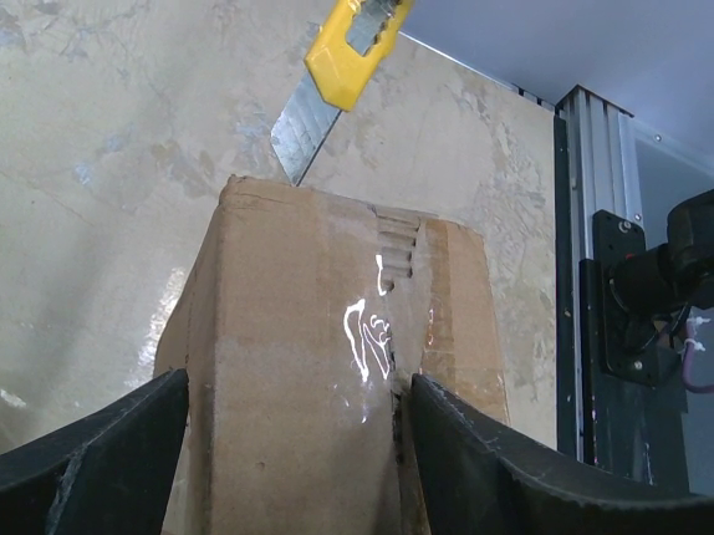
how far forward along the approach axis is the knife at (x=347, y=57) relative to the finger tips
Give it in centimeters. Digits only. 8.2
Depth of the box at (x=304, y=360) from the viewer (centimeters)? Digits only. 14.2
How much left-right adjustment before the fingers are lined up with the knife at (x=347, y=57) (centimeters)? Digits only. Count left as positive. -1.6
